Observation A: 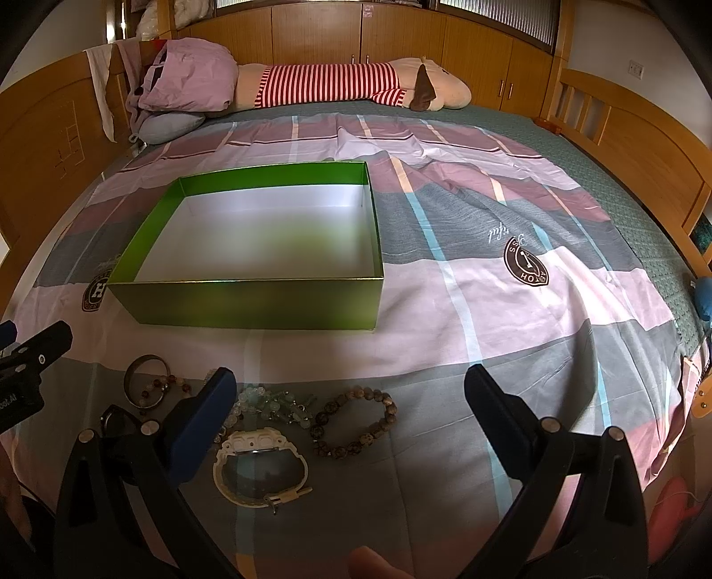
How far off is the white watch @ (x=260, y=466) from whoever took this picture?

approx. 6.9 inches

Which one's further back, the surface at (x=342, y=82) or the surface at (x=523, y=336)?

the surface at (x=342, y=82)

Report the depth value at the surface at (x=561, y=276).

approx. 12.0 inches

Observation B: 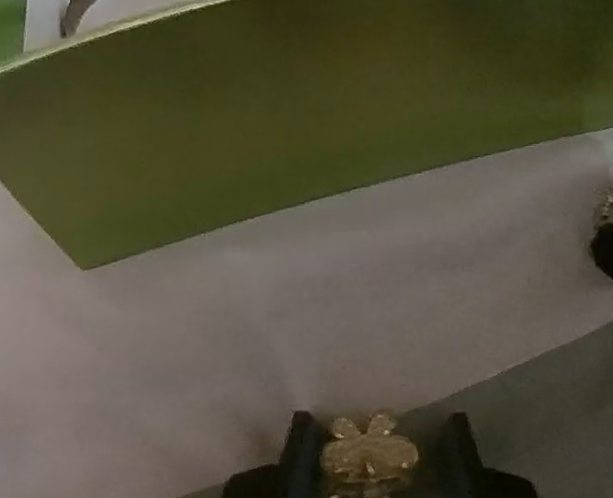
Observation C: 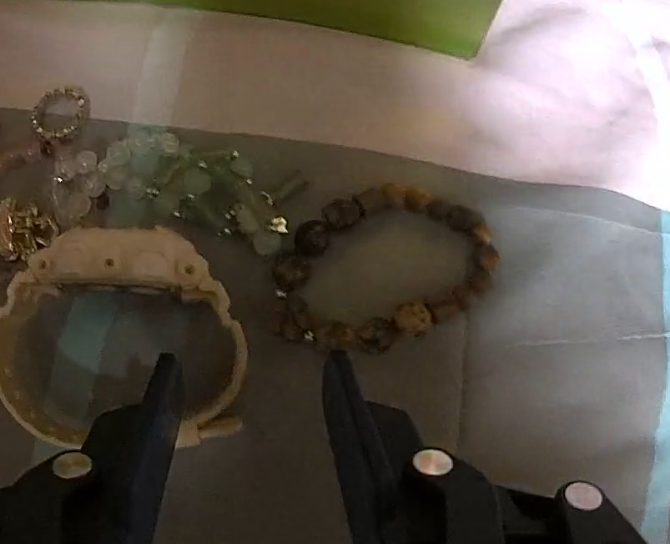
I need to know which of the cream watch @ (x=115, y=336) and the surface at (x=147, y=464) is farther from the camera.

the cream watch @ (x=115, y=336)

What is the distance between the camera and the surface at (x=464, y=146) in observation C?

approx. 6.9 inches

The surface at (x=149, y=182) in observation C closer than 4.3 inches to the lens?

no

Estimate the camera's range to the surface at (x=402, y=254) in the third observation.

approx. 6.4 inches

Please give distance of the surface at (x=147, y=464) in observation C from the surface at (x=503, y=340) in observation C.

approx. 4.6 inches

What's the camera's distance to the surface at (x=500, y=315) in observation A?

approx. 10.7 inches

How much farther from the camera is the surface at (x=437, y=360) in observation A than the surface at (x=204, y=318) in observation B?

4.1 inches

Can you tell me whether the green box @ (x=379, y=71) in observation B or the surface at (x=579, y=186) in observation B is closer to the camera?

the green box @ (x=379, y=71) in observation B

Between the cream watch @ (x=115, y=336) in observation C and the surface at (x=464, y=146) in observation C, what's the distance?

approx. 5.2 inches

